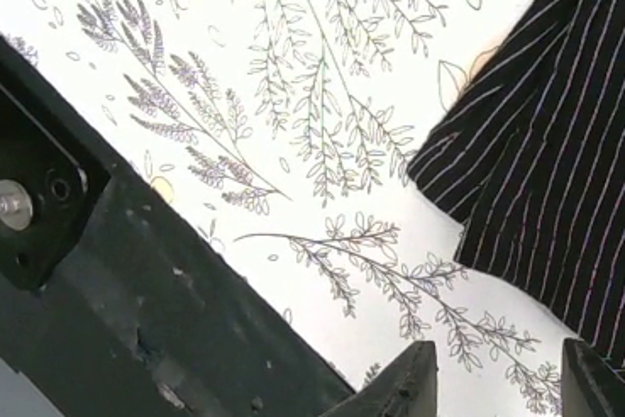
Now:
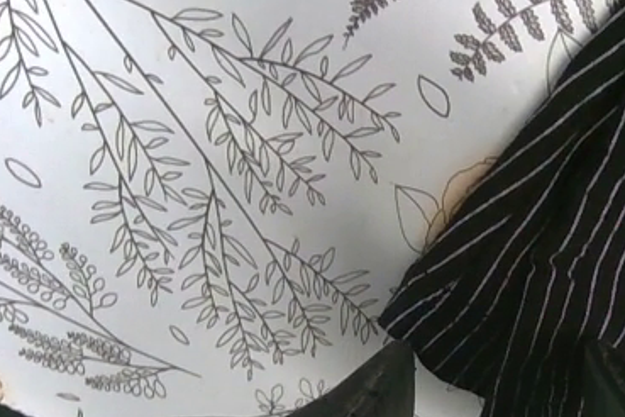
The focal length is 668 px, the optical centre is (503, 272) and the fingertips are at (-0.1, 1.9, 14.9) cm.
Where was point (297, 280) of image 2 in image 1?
[366, 129]
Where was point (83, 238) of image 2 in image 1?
[241, 85]
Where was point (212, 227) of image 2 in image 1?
[318, 84]
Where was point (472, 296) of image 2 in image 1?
[468, 144]
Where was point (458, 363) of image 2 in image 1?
[453, 197]
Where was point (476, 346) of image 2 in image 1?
[469, 187]
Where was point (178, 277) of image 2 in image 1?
[291, 119]
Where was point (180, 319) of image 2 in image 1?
[287, 152]
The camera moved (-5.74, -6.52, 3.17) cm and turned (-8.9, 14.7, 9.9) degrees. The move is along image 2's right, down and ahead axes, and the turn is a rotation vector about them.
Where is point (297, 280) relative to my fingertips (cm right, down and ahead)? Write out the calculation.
Match in image 1: (366, 129)
Lens distortion: small
With the camera's turn undone = (366, 129) rotated by (8.9, -14.7, -9.9) degrees = (125, 42)
Parallax in y = 42 - 280 = -238 px
Pixels from centre = 42 - 272 = -230 px
Depth = (focal length × move down - pixels from centre × move ahead) / parallax = (668 × (-6.52) - (-230) × 3.17) / (-238) = (-4355.36 - (-729.1)) / (-238) = -3626.26 / (-238) = 15.2 cm
Right of the camera = (x - centre x) × depth / focal length = (297 - 503) × 15.2 / 668 = -4.7 cm
Down from the camera = (y - centre y) × depth / focal length = (280 - 272) × 15.2 / 668 = 0.2 cm
From the fingertips = (right, down, depth) - fingertips = (-4.7, 0.2, 15.2) - (-0.1, 1.9, 14.9) = (-4.6, -1.7, 0.3) cm
Between the fingers? no
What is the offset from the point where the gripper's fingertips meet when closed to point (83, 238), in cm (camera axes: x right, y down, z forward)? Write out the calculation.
Match in image 1: (241, 85)
Lens distortion: small
With the camera's turn undone = (241, 85) rotated by (8.9, -14.7, -9.9) degrees = (-56, 2)
Parallax in y = 2 - 238 = -236 px
Pixels from centre = 2 - 272 = -270 px
Depth = (focal length × move down - pixels from centre × move ahead) / parallax = (668 × (-6.52) - (-270) × 3.17) / (-236) = (-4355.36 - (-855.9)) / (-236) = -3499.46 / (-236) = 14.8 cm
Right of the camera = (x - centre x) × depth / focal length = (83 - 503) × 14.8 / 668 = -9.3 cm
Down from the camera = (y - centre y) × depth / focal length = (238 - 272) × 14.8 / 668 = -0.8 cm
From the fingertips = (right, down, depth) - fingertips = (-9.3, -0.8, 14.8) - (-0.1, 1.9, 14.9) = (-9.2, -2.7, -0.1) cm
Between the fingers? no
